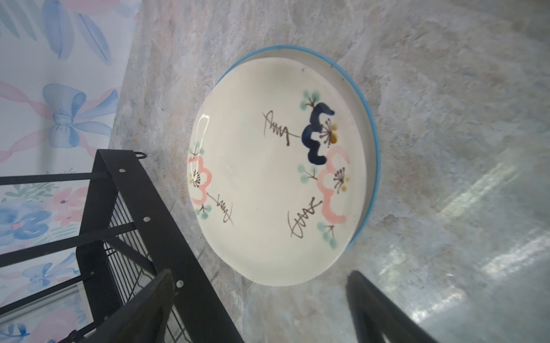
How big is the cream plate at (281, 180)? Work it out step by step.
Physical size ~ 19.0 cm
Opposite edges: (282, 57), (282, 285)
Size in the image = 285 - 57 = 228 px
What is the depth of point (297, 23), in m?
0.185
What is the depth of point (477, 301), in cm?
12.6
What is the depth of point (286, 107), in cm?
17.7
